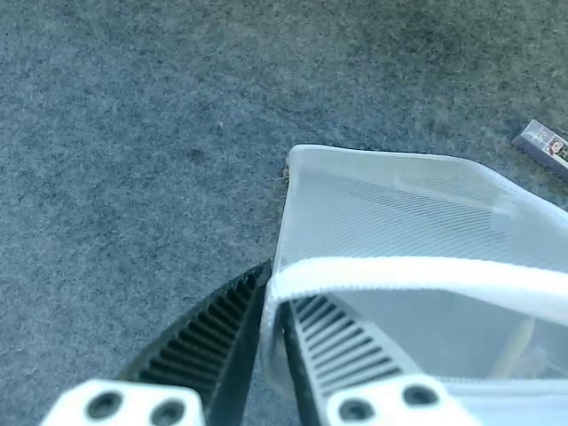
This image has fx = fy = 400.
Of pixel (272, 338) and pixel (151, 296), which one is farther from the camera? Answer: pixel (151, 296)
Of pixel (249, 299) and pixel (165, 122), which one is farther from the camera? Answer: pixel (165, 122)
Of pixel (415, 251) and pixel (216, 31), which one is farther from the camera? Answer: pixel (216, 31)
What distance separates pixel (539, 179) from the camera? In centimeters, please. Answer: 27.8 cm
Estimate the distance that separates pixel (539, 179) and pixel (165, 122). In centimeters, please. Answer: 27.2 cm
